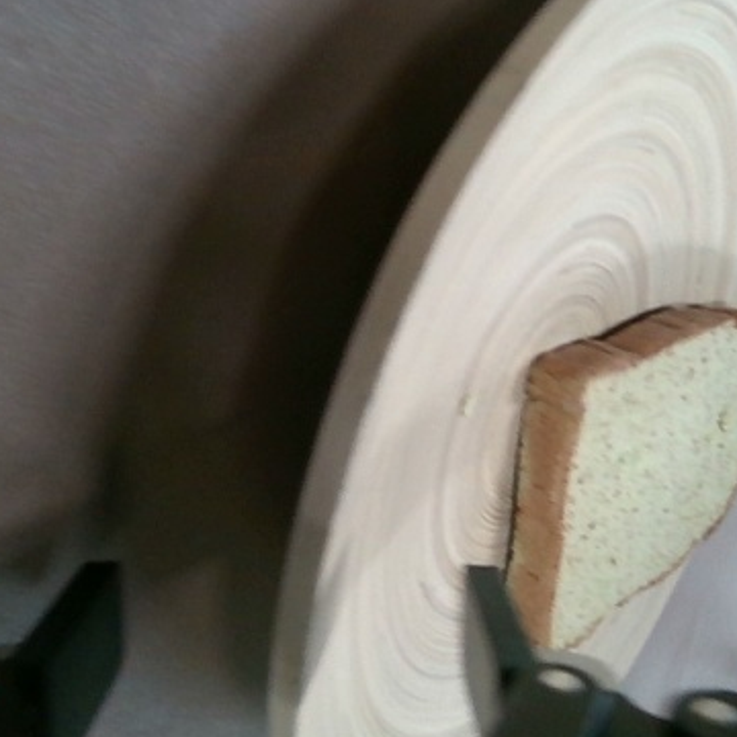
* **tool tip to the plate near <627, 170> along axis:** 8 cm
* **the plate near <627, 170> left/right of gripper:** right
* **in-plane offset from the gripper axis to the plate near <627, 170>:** 10 cm to the right, 10 cm up
